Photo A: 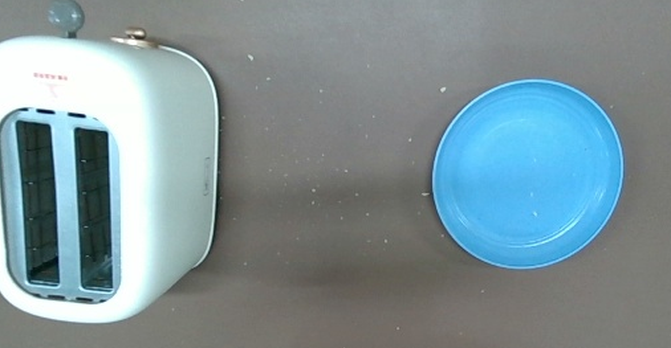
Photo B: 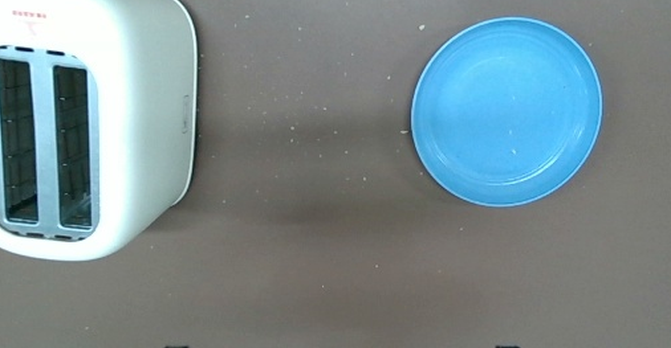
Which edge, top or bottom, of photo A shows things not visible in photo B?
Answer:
top
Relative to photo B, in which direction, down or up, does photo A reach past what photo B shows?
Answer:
up
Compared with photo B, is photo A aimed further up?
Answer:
yes
